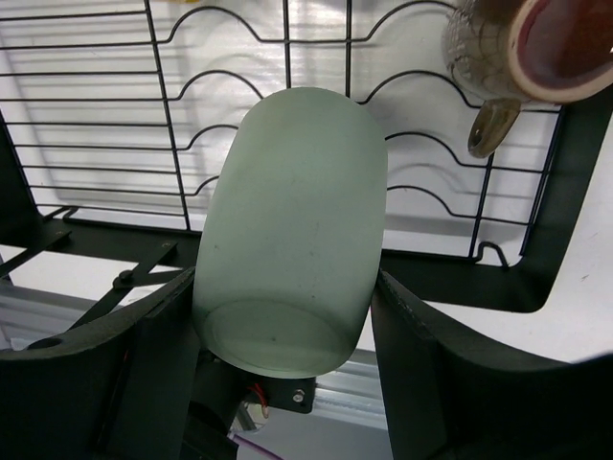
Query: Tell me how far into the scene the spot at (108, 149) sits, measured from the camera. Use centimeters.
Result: 30.4 cm
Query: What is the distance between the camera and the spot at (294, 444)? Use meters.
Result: 0.443 m
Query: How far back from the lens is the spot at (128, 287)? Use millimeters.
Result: 228 mm
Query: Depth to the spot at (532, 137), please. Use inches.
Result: 9.5 in
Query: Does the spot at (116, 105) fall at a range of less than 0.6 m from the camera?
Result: Yes
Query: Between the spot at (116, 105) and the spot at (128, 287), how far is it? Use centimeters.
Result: 14.8 cm
